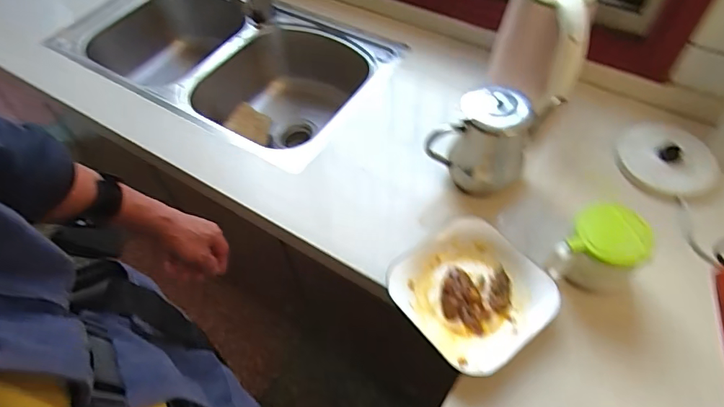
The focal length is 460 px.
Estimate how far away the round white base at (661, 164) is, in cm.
75.8
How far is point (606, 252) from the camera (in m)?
0.573
